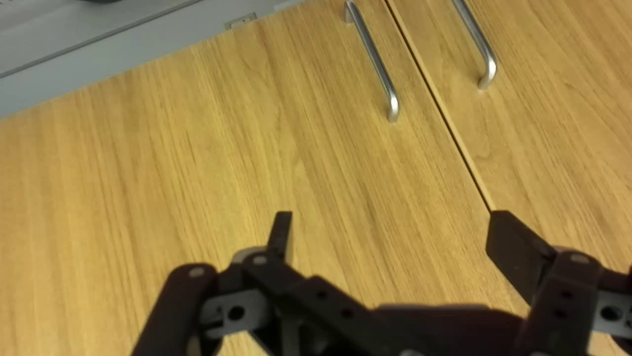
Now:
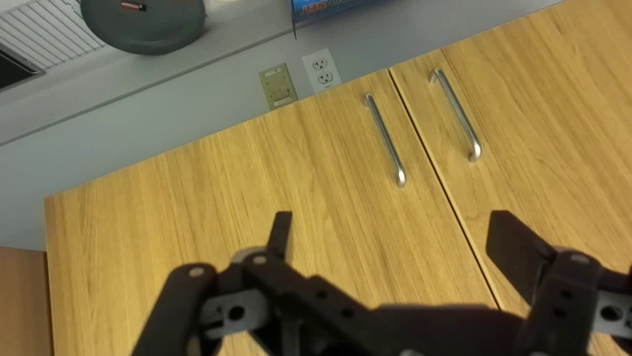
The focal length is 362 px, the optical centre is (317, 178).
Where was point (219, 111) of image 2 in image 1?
hidden
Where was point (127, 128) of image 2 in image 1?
[71, 86]
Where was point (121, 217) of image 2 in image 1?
[29, 168]
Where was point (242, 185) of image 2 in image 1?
[188, 123]
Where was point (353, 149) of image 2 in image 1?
[330, 75]
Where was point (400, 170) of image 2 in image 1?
[392, 100]
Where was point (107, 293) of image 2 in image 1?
[8, 266]
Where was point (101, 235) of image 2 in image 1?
[3, 192]
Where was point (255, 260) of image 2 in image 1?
on the gripper
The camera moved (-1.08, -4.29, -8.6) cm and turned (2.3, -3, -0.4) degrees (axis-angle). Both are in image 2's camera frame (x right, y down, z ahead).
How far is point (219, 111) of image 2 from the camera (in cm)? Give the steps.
In image 1: hidden, so can't triangulate
Depth by eye ~ 85.4 cm
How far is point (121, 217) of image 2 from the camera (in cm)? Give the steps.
In image 1: (29, 168)
Lens distortion: small
With the camera's turn undone = (29, 168) rotated by (-2.3, 3, 0.4) degrees = (59, 181)
Shift in x = 59 - 121 = -62 px
Pixels from centre = 59 - 317 = -258 px
Depth = (focal length * move right - pixels from centre * move ahead) / shift = (362 * (-1.08) - (-258) * (-8.6)) / (-62) = (-390.96 - 2218.8) / (-62) = -2609.76 / (-62) = 42.1 cm
